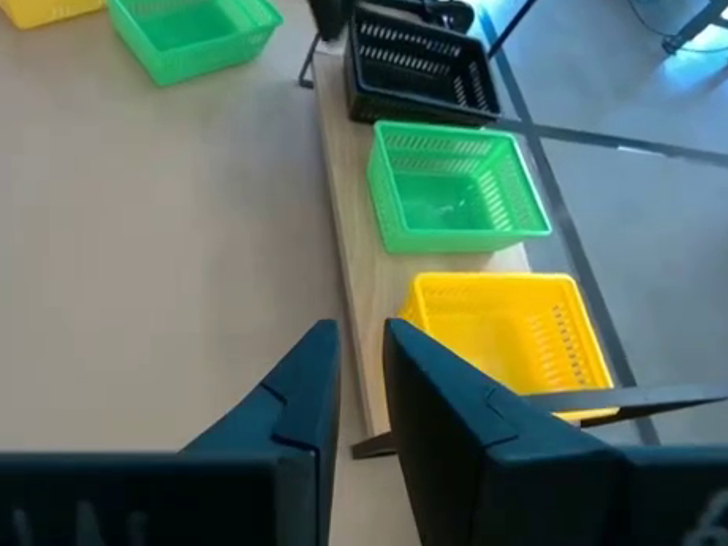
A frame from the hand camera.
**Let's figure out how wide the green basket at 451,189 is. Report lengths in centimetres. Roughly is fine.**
15 centimetres

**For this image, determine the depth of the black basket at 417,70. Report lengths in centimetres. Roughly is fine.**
57 centimetres

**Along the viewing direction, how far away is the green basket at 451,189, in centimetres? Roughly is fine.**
51 centimetres

